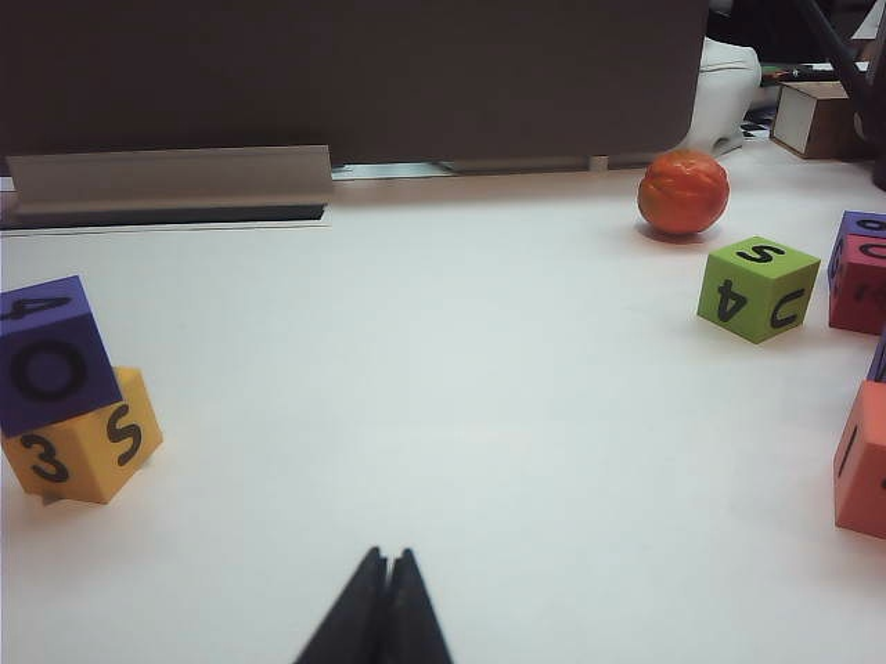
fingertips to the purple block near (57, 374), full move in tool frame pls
left: 17.5 cm, down: 8.7 cm and forward: 17.1 cm

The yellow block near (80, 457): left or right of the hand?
left

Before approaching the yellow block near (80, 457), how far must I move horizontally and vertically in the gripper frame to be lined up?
left: 17.3 cm and down: 13.0 cm

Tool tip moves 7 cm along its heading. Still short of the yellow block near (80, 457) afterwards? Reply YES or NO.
YES

